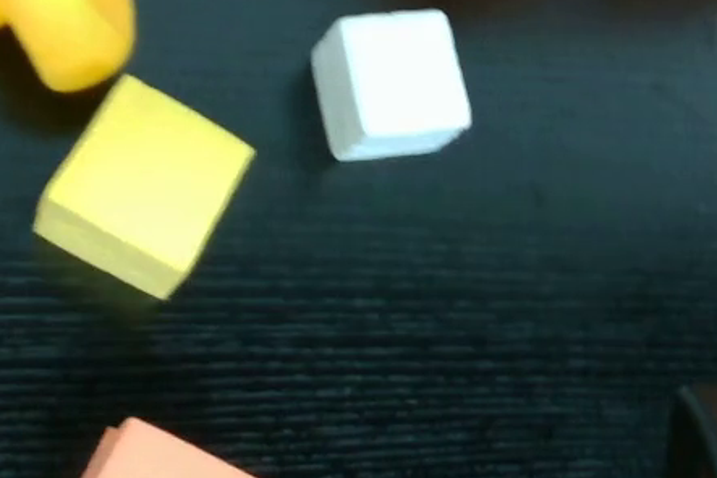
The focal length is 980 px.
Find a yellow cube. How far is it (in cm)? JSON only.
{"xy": [136, 200], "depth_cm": 22.6}
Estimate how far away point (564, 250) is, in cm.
31.0
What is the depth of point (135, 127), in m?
0.231
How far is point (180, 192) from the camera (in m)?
0.230
